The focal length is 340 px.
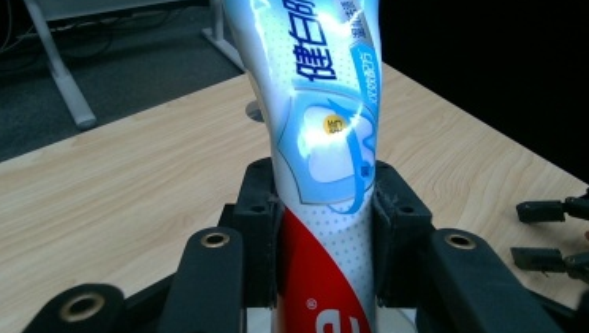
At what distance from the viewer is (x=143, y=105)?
54.44 inches

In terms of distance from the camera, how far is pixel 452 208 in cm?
38.6

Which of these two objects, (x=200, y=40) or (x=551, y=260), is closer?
(x=551, y=260)

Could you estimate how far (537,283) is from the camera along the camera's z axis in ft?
1.098

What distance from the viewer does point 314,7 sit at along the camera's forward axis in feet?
0.288

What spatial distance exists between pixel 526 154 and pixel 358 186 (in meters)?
0.480

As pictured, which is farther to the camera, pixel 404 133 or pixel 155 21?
pixel 155 21

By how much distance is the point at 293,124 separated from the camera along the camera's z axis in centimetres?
8.4

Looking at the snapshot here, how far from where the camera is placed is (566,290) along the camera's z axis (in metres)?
0.333

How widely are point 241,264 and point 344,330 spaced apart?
36 millimetres

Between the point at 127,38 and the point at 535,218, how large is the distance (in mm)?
1851

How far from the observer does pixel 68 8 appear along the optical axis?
1327 millimetres

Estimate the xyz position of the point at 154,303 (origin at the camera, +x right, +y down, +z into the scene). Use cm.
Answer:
(-2.7, 2.6, 6.5)

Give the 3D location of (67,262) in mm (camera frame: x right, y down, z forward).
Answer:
(-198, 83, 290)

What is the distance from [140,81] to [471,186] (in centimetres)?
143.8

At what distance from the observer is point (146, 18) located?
185.7 cm

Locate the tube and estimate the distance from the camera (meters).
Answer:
[328, 157], 0.084 meters

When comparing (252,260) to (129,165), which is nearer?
(252,260)
